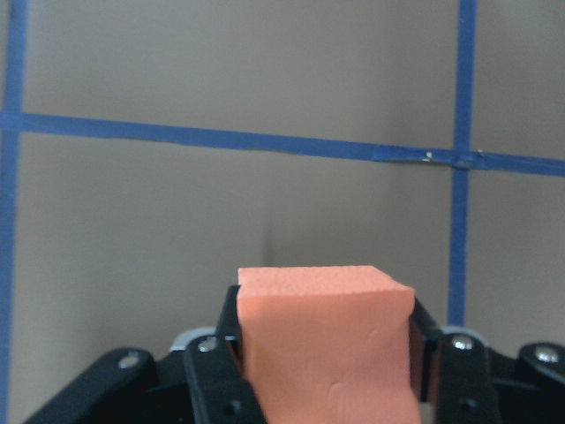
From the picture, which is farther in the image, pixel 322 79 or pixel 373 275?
pixel 322 79

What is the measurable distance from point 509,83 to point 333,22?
0.107 m

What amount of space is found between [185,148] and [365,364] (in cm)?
14.9

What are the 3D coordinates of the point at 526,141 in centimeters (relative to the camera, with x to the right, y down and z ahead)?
(13.5, -3.9, 23.5)

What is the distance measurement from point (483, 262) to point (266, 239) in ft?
0.400

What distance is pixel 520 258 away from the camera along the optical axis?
232 mm

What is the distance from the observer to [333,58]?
229 mm

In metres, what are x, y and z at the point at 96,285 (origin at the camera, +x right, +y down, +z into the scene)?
(-0.101, 0.039, 0.215)

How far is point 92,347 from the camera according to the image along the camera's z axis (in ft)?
0.702

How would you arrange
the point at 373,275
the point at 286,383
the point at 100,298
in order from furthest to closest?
the point at 100,298, the point at 373,275, the point at 286,383

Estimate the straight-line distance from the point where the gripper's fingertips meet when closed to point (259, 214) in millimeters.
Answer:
79

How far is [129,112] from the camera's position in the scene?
220 mm

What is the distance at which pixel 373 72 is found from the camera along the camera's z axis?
0.755 feet

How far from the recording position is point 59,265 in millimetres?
214

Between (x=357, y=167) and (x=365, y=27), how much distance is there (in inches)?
3.09

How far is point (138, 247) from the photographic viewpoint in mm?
218

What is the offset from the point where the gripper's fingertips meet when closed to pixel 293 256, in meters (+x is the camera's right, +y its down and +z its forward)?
(-0.009, -0.014, 0.064)

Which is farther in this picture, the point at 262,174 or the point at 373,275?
the point at 262,174

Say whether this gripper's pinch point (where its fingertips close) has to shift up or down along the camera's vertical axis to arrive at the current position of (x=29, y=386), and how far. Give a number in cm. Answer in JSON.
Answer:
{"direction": "down", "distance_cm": 5.2}

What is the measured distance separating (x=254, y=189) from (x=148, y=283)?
7.4 centimetres

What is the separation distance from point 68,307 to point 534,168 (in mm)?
266

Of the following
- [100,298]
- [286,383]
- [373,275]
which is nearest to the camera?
[286,383]

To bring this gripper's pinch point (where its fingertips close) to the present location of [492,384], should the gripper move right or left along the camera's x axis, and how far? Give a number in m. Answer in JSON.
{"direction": "right", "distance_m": 0.034}

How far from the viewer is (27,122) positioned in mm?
216

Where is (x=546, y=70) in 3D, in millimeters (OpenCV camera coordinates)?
(148, -81, 238)

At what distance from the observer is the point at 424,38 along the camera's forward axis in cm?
23.3

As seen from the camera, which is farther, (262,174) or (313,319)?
(262,174)
